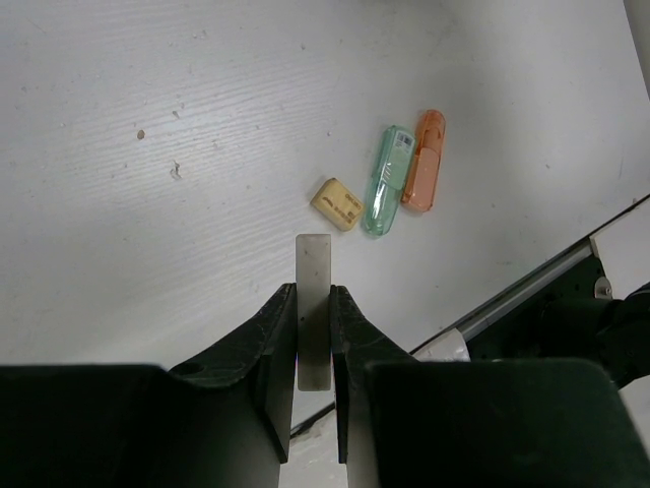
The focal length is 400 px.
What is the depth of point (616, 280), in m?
0.43
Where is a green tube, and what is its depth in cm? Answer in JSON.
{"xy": [398, 142], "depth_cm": 29.7}
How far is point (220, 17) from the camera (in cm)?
25.6
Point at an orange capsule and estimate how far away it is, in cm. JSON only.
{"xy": [418, 193], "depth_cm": 30.4}
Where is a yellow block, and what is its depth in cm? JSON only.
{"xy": [335, 202], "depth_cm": 27.2}
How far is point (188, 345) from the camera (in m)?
0.24
